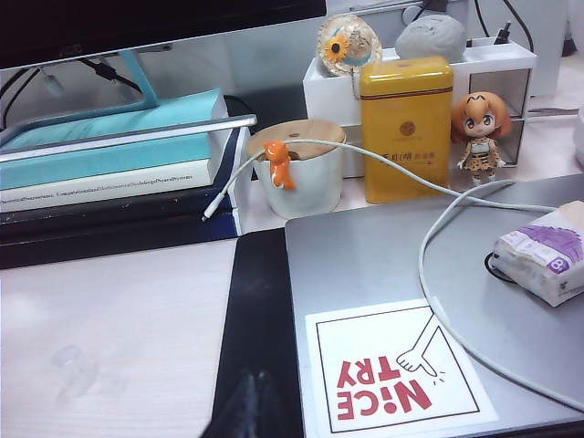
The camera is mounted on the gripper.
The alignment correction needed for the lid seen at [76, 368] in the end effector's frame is 15.8 centimeters to the left and 17.6 centimeters down.
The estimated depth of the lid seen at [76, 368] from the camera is 31.0 centimeters.
